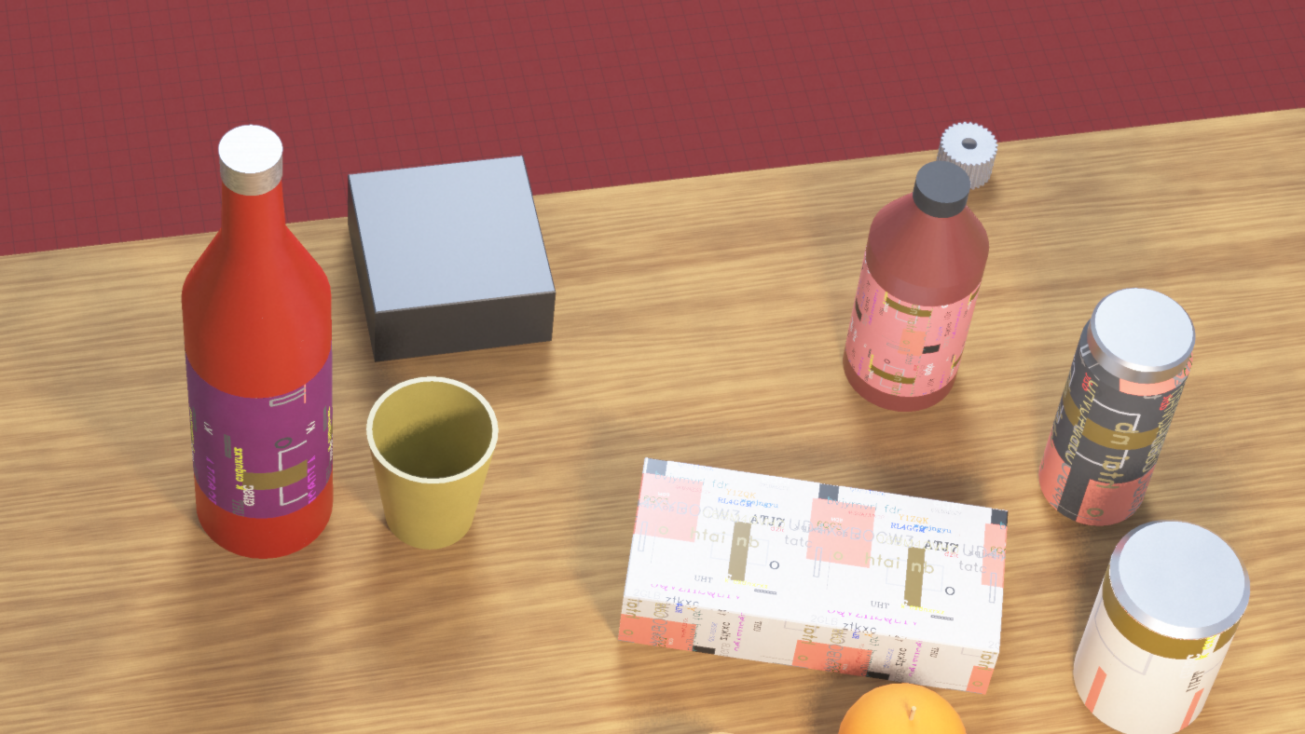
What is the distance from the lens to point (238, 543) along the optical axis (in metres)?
1.69

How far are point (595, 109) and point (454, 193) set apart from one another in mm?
1247

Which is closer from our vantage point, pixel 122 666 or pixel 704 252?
pixel 122 666

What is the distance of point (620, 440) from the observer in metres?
1.76

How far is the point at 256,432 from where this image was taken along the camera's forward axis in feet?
5.24

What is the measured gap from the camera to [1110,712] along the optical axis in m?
1.66

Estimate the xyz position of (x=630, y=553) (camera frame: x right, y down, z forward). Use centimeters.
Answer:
(-1.2, 10.1, 166.1)

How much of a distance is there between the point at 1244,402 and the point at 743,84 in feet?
4.33

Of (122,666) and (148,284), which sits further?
(148,284)

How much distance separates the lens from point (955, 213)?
1677 mm

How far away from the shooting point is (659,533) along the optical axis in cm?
167.0

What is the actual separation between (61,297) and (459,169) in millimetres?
243

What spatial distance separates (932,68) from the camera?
3.10 metres

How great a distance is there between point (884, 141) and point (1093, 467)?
1.37m

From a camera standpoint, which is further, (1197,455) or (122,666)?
(1197,455)

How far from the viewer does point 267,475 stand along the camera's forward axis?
1.63 meters

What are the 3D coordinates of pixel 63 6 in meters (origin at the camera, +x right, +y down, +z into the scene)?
(-0.586, -0.358, 3.061)
